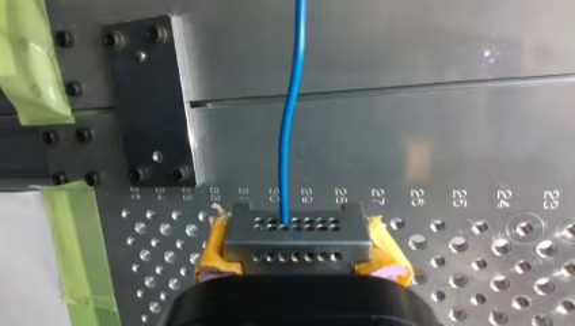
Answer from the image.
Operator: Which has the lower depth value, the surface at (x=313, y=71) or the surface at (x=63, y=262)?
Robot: surface at (x=313, y=71)
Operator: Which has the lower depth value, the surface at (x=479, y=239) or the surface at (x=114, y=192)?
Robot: surface at (x=479, y=239)
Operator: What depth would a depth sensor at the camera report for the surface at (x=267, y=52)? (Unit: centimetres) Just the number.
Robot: 21.8
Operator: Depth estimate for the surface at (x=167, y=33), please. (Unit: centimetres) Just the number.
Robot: 22.9
